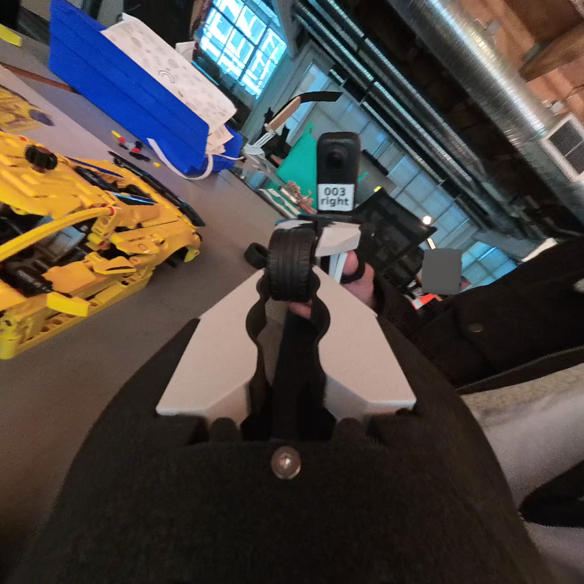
**How far do you reckon point (340, 27) is from point (377, 27) in feet? A rough figure will do.**
2

**How far away from the viewer does point (377, 27) sit in feet? A rough figure will do.**
14

**does the camera sit more than 20 feet from point (37, 15)**
Nope

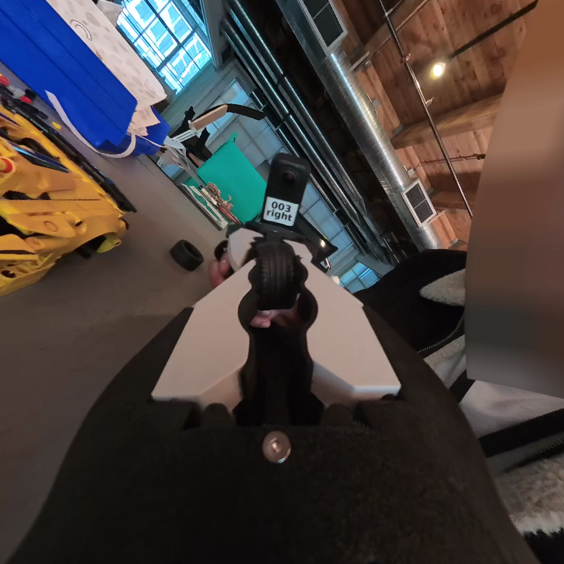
**How far do you reckon point (218, 341) is from point (490, 50) in feet? A rough figure will do.**
12

**How far away from the viewer does point (490, 50) sit in feet? A rough figure will do.**
7

**does the camera sit more than 3 feet from point (160, 215)**
Nope

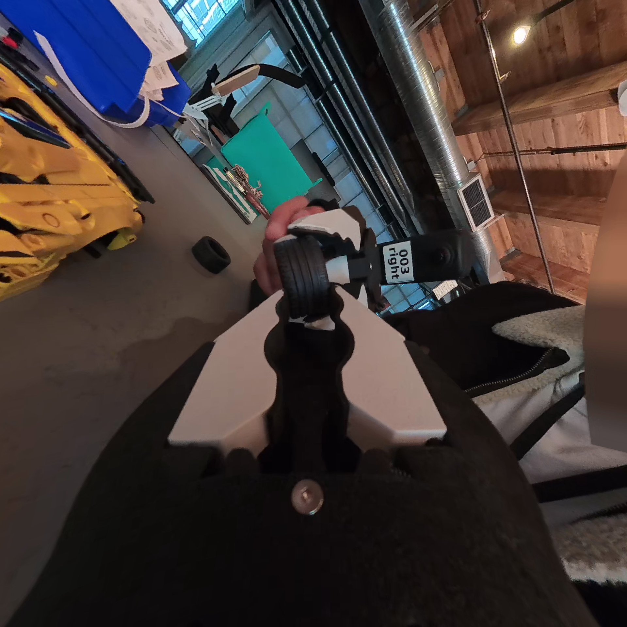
**How far do you reckon point (530, 151) is from point (474, 49) in feet? A rough figure will do.**
4

**How far away from the viewer does point (475, 7) sit in feet? A rough figure will do.**
7

**does the camera sit more than 0.2 feet from point (217, 343)**
Yep

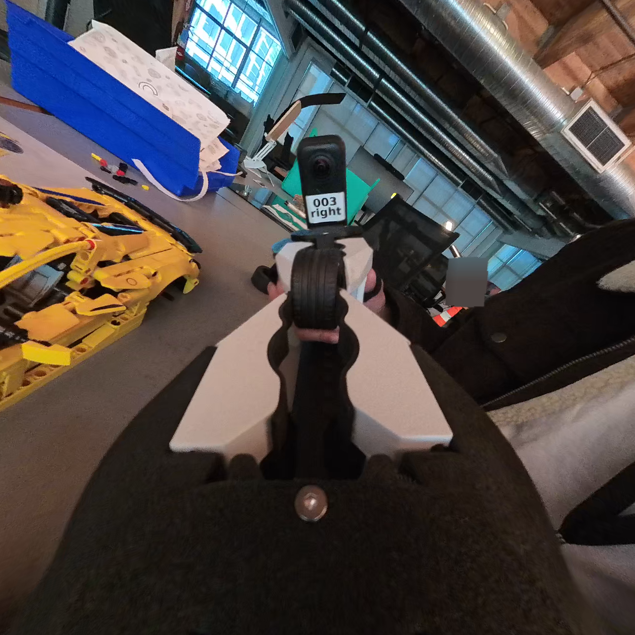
**How far do you reckon point (135, 109) is from point (526, 307) in feet? A rough figure will do.**
2

**How far away from the viewer does point (583, 207) sit in feet? A rough figure will do.**
15

**does the camera sit more than 0.6 feet from point (135, 109)**
Yep

